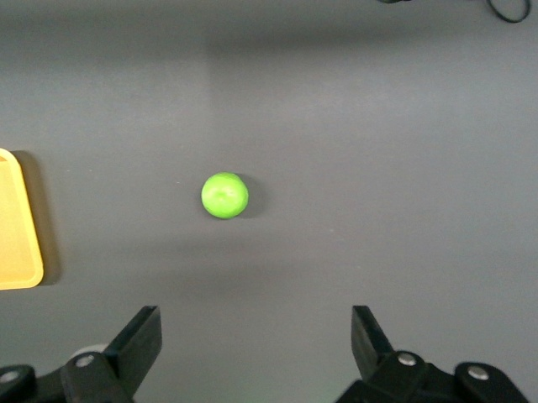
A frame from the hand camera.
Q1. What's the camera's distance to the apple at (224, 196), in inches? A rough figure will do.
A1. approximately 21 inches

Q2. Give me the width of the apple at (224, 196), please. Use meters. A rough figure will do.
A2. approximately 0.08 meters

